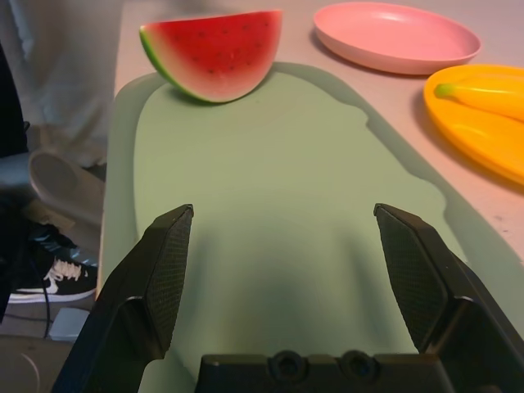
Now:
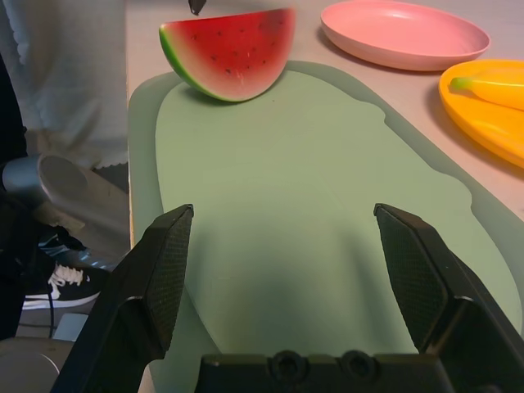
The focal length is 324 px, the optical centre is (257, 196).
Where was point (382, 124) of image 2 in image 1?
[364, 128]
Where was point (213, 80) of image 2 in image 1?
[195, 81]
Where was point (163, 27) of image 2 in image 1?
[142, 28]
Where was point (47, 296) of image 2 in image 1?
[43, 291]
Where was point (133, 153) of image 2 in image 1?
[112, 153]
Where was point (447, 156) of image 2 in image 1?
[426, 161]
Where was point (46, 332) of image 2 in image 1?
[42, 326]
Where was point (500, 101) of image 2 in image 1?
[486, 106]
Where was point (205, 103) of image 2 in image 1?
[189, 104]
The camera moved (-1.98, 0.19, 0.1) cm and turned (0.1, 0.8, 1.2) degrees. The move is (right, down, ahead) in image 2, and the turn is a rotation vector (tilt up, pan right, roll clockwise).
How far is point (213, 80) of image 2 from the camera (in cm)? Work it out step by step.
Match in image 1: (195, 81)
Lens distortion: small
With the camera's turn undone = (195, 81) rotated by (-0.1, -0.8, -1.2) degrees = (188, 83)
Shift in x = 188 - 213 = -25 px
Pixels from centre = 188 - 257 = -69 px
Depth = (focal length × move right - pixels from centre × move ahead) / shift = (324 × (-1.98) - (-69) × 0.1) / (-25) = (-641.52 - (-6.9)) / (-25) = -634.62 / (-25) = 25.4 cm
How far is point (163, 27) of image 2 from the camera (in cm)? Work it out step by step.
Match in image 1: (142, 28)
Lens distortion: small
With the camera's turn undone = (142, 28) rotated by (-0.1, -0.8, -1.2) degrees = (133, 30)
Shift in x = 133 - 163 = -30 px
Pixels from centre = 133 - 257 = -124 px
Depth = (focal length × move right - pixels from centre × move ahead) / shift = (324 × (-1.98) - (-124) × 0.1) / (-30) = (-641.52 - (-12.4)) / (-30) = -629.12 / (-30) = 21.0 cm
